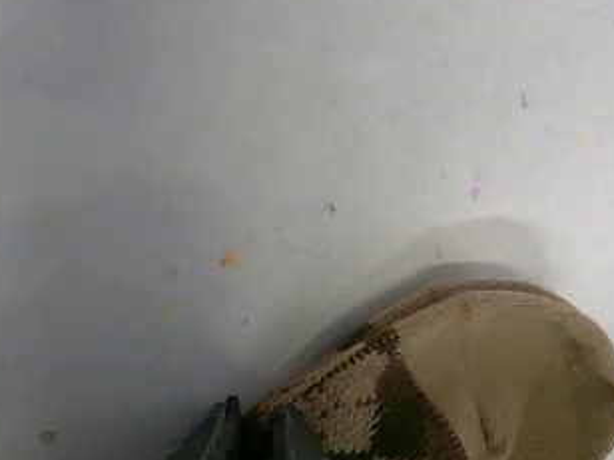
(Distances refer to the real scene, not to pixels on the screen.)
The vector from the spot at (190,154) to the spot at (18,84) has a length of 2.9 centimetres.
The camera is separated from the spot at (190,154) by 12.8 centimetres.
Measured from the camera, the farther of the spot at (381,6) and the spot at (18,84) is the spot at (381,6).
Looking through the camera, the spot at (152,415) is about 13.9 centimetres away.
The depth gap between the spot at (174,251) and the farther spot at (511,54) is 2.7 centimetres.
